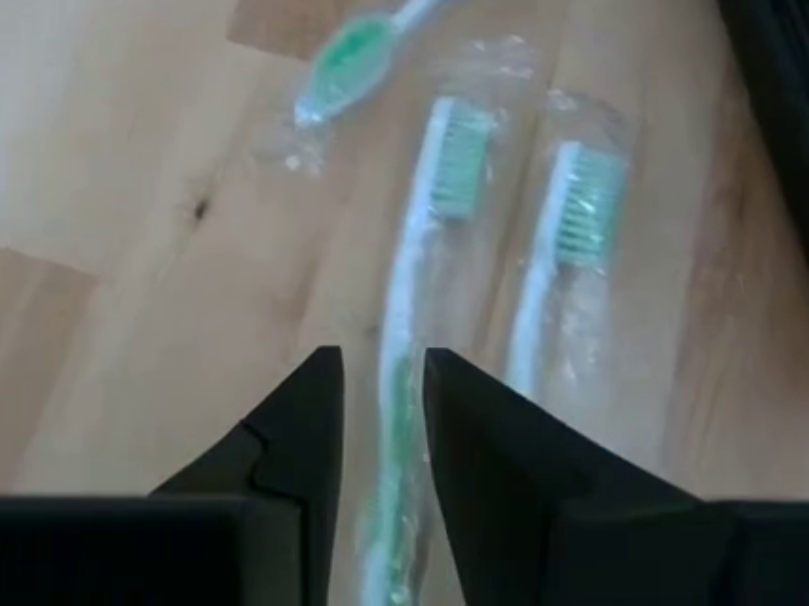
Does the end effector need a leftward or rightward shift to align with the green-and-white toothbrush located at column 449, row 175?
Measured against the claw, the green-and-white toothbrush located at column 449, row 175 lies right.

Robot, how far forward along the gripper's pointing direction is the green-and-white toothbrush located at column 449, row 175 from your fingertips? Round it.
The gripper's remaining advance to be level with the green-and-white toothbrush located at column 449, row 175 is 0.06 metres.

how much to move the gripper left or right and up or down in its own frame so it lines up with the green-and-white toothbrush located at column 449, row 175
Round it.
The alignment correction needed for the green-and-white toothbrush located at column 449, row 175 in the gripper frame is 0.02 metres to the right and 0.02 metres up.

